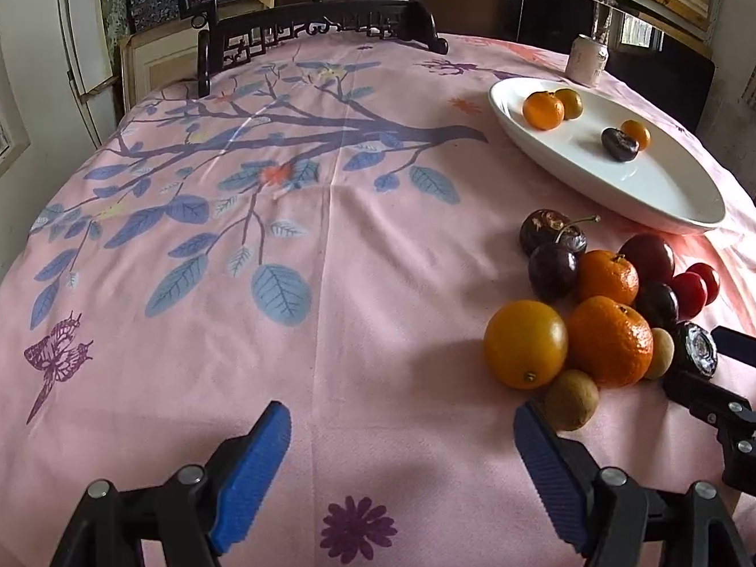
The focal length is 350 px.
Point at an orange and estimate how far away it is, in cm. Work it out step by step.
Position in the image: (526, 342)
Opposite edges: (525, 300), (525, 389)
Size in the image = 389 − 300 = 89 px
Real size ≈ 3.5 cm
Distance from the camera = focal length × real size / size in the image = 350 × 3.5 / 89 = 13.8 cm
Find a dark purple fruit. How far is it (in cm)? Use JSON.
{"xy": [551, 264], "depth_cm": 15.9}
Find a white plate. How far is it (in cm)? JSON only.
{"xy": [663, 189], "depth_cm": 25.5}
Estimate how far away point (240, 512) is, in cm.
6.9
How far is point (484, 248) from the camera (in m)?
0.193
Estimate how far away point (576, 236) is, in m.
0.178
